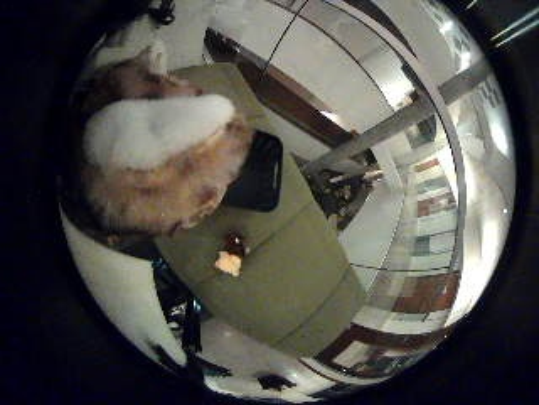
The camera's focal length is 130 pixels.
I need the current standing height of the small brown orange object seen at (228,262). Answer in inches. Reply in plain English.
It's 3.4 in tall.
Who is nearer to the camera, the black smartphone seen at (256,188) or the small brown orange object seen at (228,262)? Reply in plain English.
The closer one is the small brown orange object.
